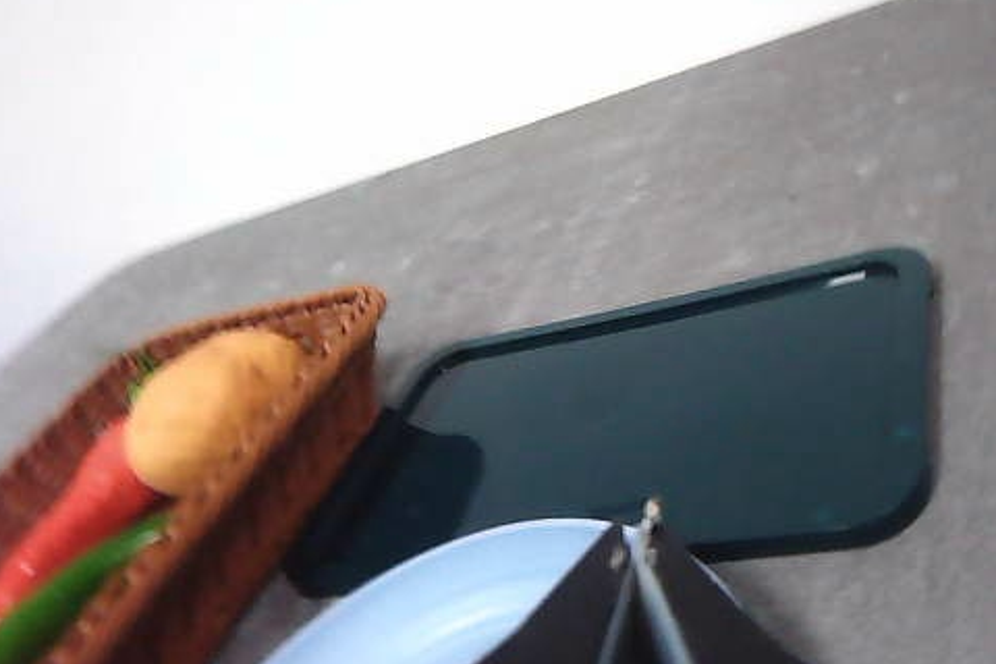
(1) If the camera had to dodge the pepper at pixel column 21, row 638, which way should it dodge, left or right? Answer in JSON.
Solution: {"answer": "right"}
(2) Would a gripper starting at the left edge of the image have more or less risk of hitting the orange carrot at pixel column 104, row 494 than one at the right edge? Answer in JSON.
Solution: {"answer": "more"}
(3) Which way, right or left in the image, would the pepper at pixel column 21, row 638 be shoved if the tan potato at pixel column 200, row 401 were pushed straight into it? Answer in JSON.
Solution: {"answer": "left"}
